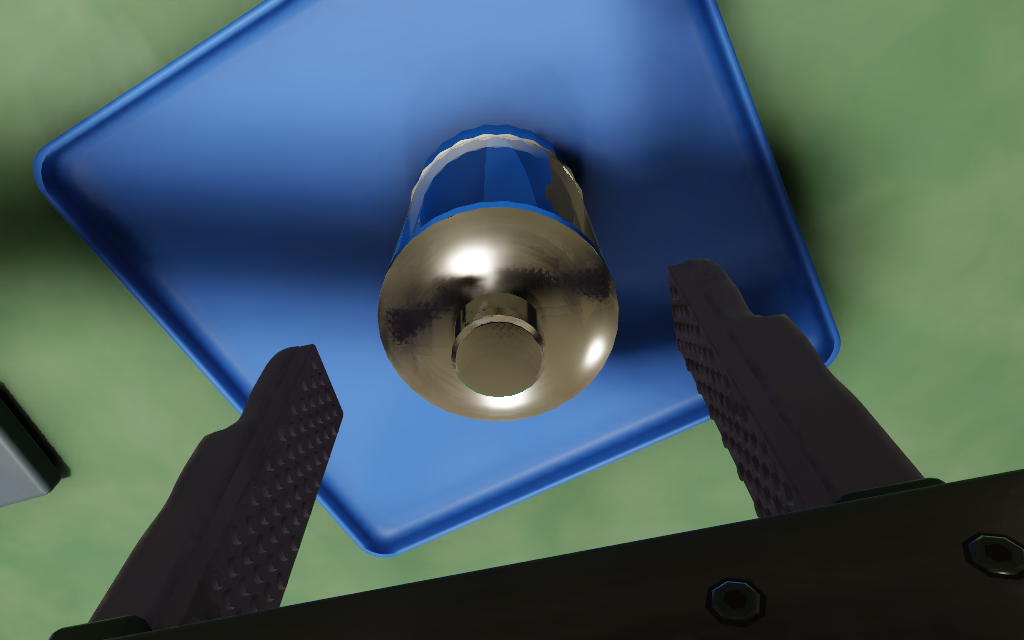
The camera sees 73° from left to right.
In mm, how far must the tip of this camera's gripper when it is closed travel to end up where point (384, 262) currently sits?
102

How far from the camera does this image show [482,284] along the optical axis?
151 mm

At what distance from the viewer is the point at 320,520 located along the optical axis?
30.2cm

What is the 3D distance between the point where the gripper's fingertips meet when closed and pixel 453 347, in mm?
12

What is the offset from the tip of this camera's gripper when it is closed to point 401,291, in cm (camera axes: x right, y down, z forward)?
(-2.1, -1.2, 0.1)

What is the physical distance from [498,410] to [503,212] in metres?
0.050

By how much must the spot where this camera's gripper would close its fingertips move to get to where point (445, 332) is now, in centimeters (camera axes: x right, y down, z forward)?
(-1.2, -0.2, 0.4)

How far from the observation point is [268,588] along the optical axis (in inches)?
4.26

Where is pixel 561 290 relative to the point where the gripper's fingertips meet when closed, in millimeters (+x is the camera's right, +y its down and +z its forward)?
(14, -12, -1)

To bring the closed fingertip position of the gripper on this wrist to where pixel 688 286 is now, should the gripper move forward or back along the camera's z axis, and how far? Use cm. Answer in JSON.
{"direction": "back", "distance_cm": 1.9}

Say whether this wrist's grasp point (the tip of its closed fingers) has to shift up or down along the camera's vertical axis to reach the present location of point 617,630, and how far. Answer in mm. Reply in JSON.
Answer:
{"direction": "down", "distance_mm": 20}

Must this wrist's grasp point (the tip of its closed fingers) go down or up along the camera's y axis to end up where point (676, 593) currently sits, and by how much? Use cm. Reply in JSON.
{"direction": "down", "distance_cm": 1.8}

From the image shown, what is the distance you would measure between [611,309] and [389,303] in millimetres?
51

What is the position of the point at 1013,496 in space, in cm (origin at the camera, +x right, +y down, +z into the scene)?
(4.3, 1.5, 5.9)

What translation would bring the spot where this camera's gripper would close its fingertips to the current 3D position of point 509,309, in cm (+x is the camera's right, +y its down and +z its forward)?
(0.3, -0.7, -0.8)

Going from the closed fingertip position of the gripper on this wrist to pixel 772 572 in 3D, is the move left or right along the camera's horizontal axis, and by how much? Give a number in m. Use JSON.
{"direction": "right", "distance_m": 0.025}

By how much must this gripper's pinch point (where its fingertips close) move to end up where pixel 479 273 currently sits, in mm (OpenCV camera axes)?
(-4, -15, -3)

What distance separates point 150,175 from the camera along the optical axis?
227 millimetres

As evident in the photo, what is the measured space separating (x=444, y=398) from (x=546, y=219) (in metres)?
0.051

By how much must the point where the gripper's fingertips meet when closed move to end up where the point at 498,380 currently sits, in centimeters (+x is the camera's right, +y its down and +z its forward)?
(0.0, 0.8, -0.4)
